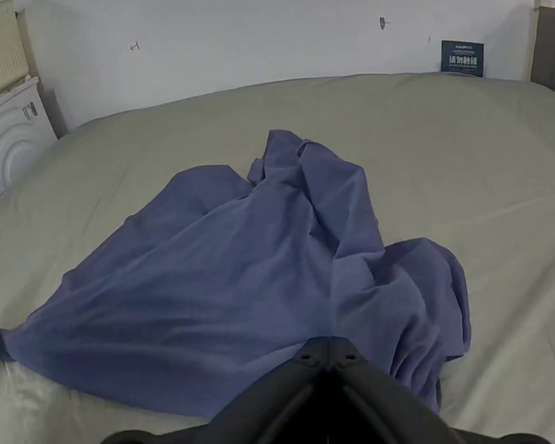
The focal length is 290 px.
How far back from the lens is the spot at (452, 411)?
roughly 15.3 cm

Guess how far the spot at (92, 215) is from the lens.
roughly 46.5 cm

How far does the camera sit from the spot at (403, 199)?
roughly 33.2 cm

Depth of the spot at (512, 285) from the viewer?
roughly 20.6 cm

